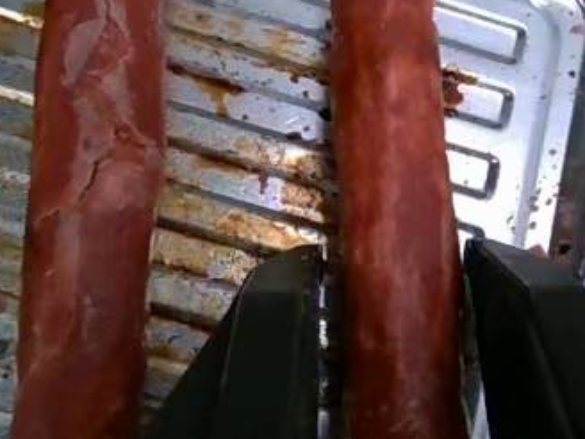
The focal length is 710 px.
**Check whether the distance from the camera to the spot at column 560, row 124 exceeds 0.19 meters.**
no

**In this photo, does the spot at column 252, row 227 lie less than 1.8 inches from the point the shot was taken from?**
no

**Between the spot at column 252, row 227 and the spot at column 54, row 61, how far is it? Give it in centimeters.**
I'd say 3.6 centimeters.

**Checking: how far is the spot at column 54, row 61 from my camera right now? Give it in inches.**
It's 3.8 inches away.

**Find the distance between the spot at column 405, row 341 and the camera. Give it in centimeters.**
Roughly 8.5 centimeters from the viewpoint.

